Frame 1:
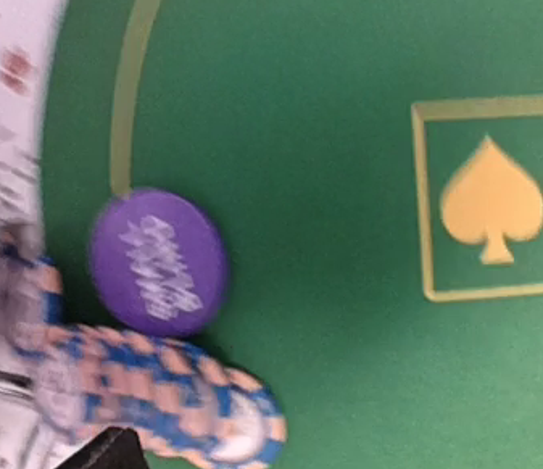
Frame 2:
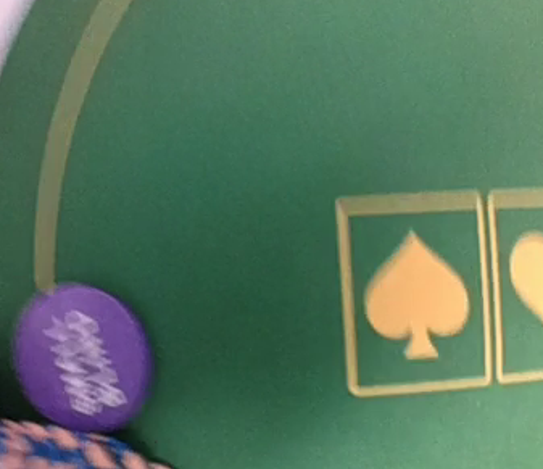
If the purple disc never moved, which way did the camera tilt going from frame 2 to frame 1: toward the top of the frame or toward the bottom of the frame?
toward the bottom of the frame
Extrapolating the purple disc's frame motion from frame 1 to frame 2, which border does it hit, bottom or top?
bottom
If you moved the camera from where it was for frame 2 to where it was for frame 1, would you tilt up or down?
down
